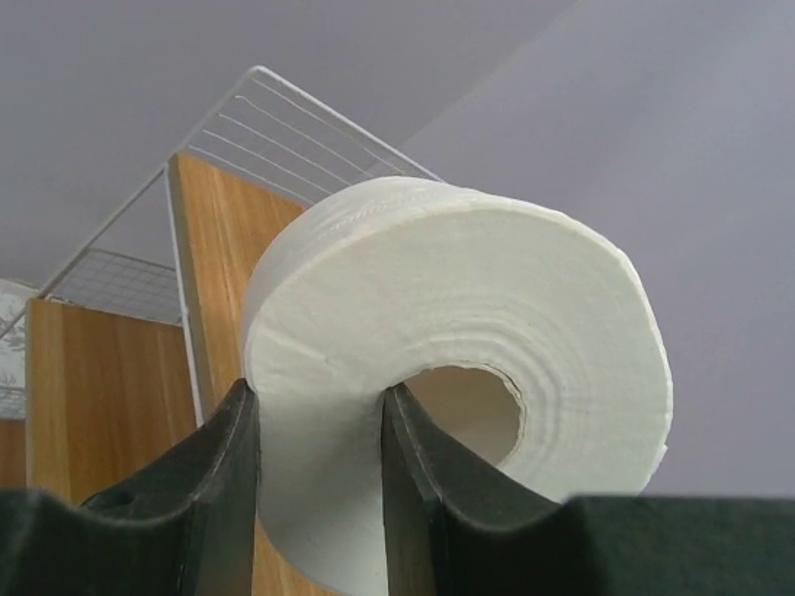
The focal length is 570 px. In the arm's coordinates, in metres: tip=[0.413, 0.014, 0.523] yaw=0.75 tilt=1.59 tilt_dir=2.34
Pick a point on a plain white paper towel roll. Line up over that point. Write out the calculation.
Plain white paper towel roll: at (398, 278)
Spot straight below the gripper: (325, 390)
Error right in the image ~ -0.016 m, after correcting for the viewing angle (in raw pixels, the point is right of the landing spot)
Error up in the image ~ 0.002 m
Image right, in the arm's axes = (cos(yaw), sin(yaw)) = (cos(0.75), sin(0.75)) = (0.732, 0.682)
Image up, in the arm's axes = (-sin(yaw), cos(yaw)) = (-0.682, 0.732)
Move = error right * image right + error up * image up = -0.016 * (0.732, 0.682) + 0.002 * (-0.682, 0.732) = (-0.013, -0.009) m
New position = tip + move = (0.413, 0.014) + (-0.013, -0.009) = (0.400, 0.005) m
Distance to move = sqrt((-0.013)**2 + (-0.009)**2) = 0.016 m
Lined up to begin with (within 0.02 m)? 0.016 < 0.02, so yes
